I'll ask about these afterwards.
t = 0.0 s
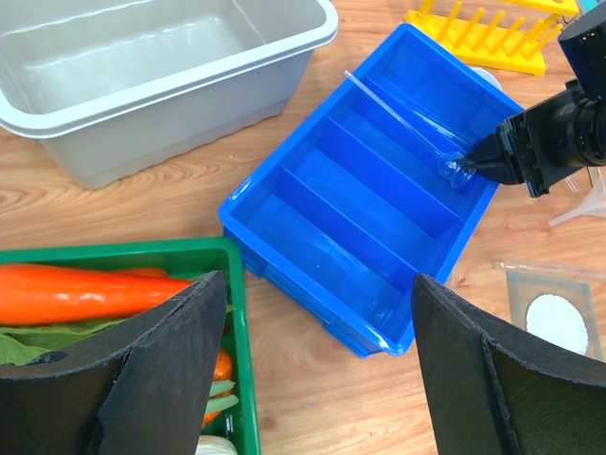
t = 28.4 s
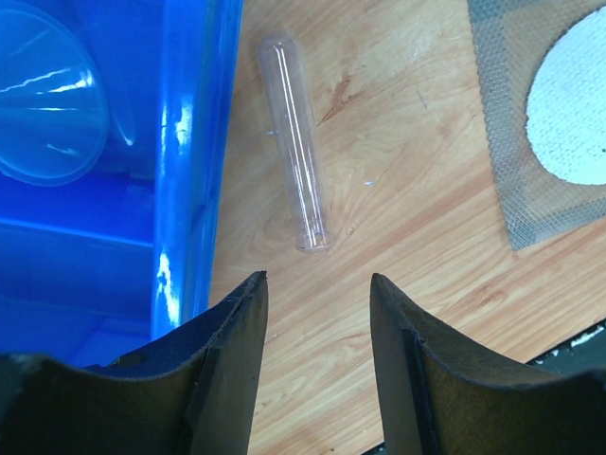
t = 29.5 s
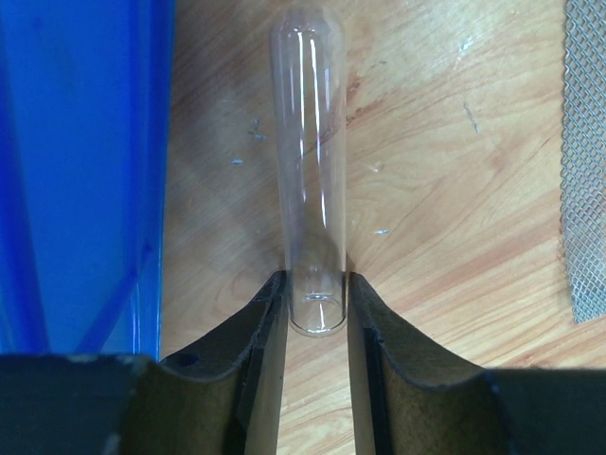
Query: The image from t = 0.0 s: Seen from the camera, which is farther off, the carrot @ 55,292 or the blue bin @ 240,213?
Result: blue bin
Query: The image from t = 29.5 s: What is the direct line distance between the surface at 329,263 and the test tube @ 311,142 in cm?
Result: 4.3
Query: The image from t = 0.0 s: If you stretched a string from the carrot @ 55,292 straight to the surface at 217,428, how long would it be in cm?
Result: 16.7
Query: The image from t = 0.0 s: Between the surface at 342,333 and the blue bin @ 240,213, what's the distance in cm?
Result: 14.9
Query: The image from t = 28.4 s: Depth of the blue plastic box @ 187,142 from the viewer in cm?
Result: 11.3
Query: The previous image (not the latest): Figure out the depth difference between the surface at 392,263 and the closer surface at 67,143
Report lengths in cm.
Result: 5.4
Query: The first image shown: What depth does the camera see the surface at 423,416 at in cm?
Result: 40.2
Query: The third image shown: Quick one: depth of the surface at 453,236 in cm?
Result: 14.2
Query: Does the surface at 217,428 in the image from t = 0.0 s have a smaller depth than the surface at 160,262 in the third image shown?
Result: No
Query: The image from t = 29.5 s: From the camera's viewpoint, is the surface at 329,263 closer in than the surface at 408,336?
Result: No
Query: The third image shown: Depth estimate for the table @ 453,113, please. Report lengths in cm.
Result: 12.1
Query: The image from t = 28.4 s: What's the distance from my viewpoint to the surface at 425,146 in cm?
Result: 19.9
